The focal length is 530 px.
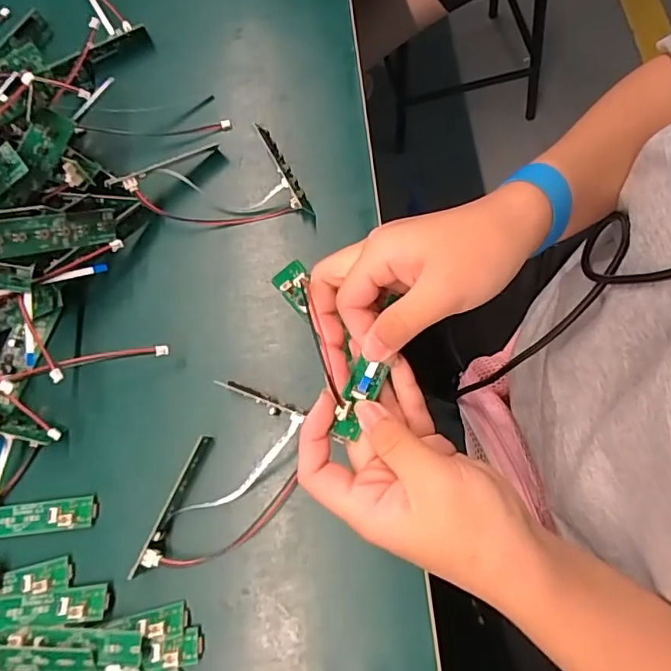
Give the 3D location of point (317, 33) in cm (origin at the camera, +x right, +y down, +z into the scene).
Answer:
(-1.5, -26.2, 43.4)

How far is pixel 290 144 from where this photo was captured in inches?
15.93

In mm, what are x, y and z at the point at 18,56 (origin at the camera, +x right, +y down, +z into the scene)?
(-260, -233, 445)

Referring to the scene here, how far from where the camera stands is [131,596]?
34.9cm

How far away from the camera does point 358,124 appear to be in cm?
40.3

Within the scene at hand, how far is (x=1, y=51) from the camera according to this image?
441mm

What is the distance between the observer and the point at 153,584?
348mm

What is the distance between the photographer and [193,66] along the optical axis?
0.432m

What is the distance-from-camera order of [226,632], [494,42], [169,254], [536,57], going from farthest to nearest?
[494,42] → [536,57] → [169,254] → [226,632]

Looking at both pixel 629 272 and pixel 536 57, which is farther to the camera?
pixel 536 57

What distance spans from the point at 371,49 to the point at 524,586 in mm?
769

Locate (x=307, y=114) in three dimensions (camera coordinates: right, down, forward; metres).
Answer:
(-0.022, -0.178, 0.412)

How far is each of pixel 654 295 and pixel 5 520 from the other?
0.401m

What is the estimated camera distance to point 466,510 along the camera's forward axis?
0.242 m

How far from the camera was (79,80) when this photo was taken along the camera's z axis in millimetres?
435

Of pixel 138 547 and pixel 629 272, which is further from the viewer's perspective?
pixel 138 547

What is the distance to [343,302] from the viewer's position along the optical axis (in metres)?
0.277

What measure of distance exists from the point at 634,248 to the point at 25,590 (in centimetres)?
39.8

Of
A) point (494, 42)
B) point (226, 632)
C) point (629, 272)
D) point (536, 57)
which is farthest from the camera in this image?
point (494, 42)

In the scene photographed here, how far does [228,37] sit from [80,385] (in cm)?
29.9

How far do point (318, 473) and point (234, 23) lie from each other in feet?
1.255

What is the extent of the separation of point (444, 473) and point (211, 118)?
32.9 cm

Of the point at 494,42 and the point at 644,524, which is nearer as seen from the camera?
the point at 644,524
